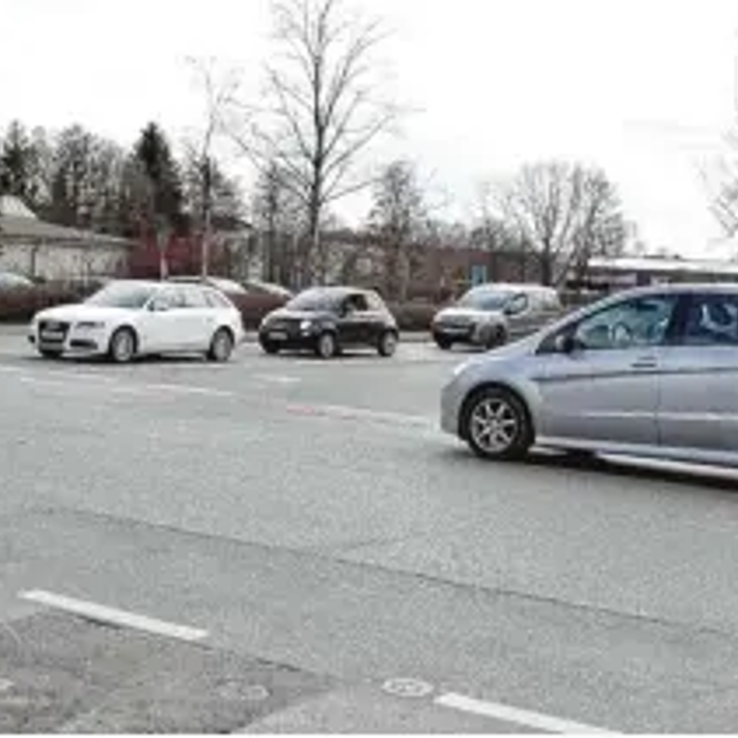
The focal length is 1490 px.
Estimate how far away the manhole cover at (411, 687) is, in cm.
556.6
